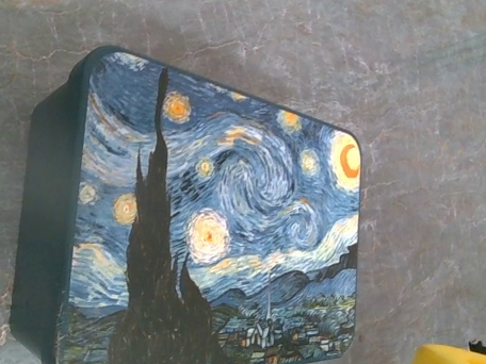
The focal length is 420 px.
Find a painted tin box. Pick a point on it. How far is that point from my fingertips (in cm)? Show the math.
Where the fingertips would meet: at (199, 363), depth ≈ 9.4 cm
Painted tin box: at (189, 249), depth ≈ 17.2 cm
Forward = object depth - fingertip depth = 17.2 - 9.4 = 7.8 cm
Right of the fingertips ≈ -0.3 cm
Down from the fingertips ≈ -1.8 cm
Straight-line distance = sqrt(forward^2 + right^2 + down^2) = sqrt(7.8^2 + (-0.3)^2 + (-1.8)^2) = 8.0 cm
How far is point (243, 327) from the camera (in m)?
0.188
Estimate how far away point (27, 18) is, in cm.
20.8
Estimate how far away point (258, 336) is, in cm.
19.3
